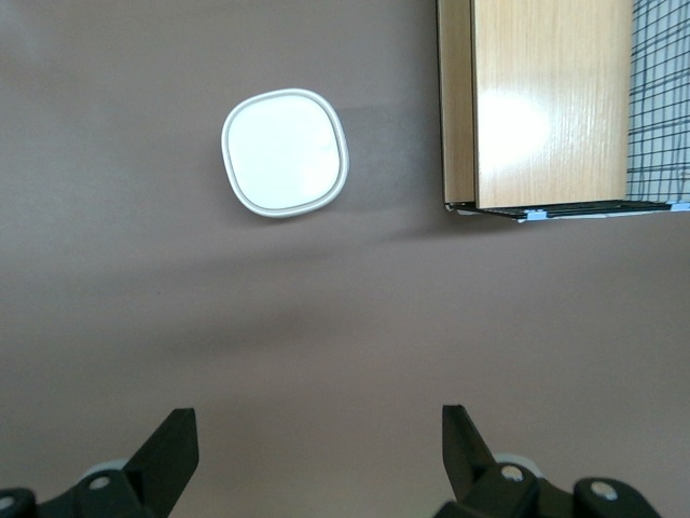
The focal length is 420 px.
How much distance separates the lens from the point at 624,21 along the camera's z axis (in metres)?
0.40

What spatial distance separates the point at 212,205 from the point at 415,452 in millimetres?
484

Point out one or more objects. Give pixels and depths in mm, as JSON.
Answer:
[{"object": "trash can", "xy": [286, 154], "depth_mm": 445}]

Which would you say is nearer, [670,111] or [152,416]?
[670,111]

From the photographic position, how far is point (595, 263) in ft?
1.98

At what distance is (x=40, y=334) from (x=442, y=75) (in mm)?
685

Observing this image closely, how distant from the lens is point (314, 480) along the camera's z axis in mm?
652

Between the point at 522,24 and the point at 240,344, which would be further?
the point at 240,344

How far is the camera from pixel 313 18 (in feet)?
1.80

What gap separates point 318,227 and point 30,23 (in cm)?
46.5

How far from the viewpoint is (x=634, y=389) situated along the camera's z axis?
2.077 ft

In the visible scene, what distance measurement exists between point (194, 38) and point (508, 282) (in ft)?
1.81

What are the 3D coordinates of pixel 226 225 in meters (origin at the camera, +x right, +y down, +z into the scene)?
(-0.175, -0.049, 0.590)

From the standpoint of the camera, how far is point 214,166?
578 mm

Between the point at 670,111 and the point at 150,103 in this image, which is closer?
the point at 670,111

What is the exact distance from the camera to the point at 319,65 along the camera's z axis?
55.8 cm

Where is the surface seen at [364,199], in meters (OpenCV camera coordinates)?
(0.021, -0.085, 0.586)

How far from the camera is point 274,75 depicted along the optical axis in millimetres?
560
